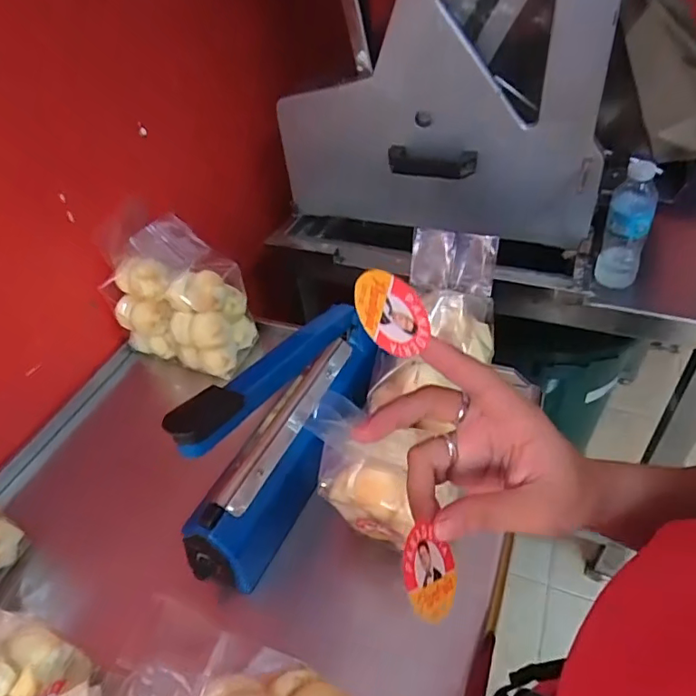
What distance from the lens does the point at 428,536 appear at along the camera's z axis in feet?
0.866

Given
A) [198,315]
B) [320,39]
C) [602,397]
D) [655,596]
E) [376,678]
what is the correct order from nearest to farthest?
[655,596]
[376,678]
[198,315]
[320,39]
[602,397]

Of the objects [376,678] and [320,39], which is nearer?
[376,678]

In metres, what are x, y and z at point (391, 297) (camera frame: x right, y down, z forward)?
(0.019, -0.023, 0.243)

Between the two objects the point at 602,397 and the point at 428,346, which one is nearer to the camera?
the point at 428,346

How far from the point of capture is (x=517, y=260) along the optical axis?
0.851 metres

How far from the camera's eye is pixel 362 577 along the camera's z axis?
57.0cm

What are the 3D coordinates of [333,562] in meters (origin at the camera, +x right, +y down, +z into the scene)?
(-0.016, 0.227, 0.571)

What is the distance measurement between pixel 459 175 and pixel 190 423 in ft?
1.791

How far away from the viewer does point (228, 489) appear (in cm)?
53.2

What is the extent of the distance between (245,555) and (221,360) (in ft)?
0.970

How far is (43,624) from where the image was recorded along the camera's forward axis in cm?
43.0

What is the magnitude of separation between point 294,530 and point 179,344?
1.002 feet

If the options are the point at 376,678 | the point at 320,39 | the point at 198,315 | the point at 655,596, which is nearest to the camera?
the point at 655,596

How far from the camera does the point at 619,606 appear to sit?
25.4 cm

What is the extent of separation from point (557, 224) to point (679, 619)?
2.323ft

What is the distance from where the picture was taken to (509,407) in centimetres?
26.1

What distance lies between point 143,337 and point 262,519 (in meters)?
0.361

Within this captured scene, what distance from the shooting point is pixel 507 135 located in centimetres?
75.2

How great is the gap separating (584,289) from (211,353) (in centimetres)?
53.6

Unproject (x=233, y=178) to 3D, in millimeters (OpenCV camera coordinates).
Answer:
(-252, -371, 1182)

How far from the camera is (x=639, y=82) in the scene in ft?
2.494

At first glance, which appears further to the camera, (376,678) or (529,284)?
(529,284)
